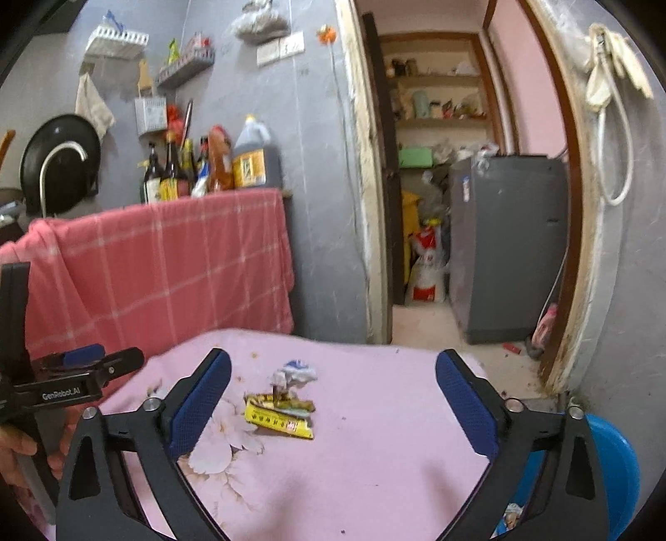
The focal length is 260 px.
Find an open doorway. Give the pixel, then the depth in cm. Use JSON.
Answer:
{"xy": [458, 208], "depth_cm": 112.4}

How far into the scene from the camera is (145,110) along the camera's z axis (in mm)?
582

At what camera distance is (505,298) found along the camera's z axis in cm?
93.5

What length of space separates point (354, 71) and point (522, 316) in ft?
3.87

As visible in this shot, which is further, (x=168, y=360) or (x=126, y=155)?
(x=126, y=155)

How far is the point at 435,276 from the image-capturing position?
1.52 meters

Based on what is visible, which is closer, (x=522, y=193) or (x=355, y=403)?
(x=355, y=403)

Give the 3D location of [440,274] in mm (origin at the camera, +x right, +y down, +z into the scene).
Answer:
(692, -17, 1519)

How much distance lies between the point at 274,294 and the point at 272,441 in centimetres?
47.7

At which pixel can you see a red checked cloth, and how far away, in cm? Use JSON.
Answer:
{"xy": [158, 266], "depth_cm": 33.6}

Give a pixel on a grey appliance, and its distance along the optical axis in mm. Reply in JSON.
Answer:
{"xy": [508, 246], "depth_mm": 865}

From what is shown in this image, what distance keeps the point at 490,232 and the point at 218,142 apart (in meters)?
1.02

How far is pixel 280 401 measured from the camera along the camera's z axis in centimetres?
22.1

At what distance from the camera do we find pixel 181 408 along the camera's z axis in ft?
0.21

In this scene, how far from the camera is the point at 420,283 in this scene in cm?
155.9

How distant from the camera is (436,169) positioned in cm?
137.1

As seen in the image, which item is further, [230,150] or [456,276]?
[456,276]

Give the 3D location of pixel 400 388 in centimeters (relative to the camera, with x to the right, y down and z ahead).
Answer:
(7.7, 12.1, 25.5)

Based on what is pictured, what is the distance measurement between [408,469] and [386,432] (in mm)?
46

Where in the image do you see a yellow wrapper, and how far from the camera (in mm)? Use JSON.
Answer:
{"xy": [278, 419], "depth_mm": 208}

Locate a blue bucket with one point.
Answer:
(616,466)

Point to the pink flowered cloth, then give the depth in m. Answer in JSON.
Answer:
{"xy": [375, 450], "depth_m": 0.181}

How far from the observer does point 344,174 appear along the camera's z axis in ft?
2.17
